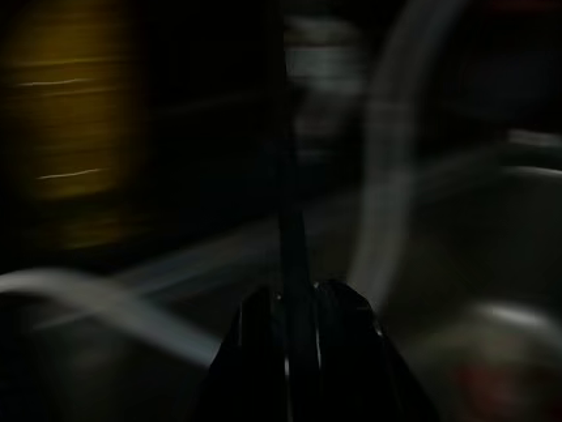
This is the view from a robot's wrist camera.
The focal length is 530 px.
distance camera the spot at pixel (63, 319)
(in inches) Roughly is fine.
Around 13 in

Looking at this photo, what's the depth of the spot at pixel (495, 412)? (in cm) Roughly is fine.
Around 51 cm

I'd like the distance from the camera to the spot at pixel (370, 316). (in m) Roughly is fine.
Around 0.09 m

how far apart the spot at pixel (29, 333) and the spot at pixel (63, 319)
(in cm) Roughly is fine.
Around 3 cm

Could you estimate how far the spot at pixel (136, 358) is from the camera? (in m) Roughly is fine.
Around 0.34 m

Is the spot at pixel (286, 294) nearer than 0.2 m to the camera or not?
Yes

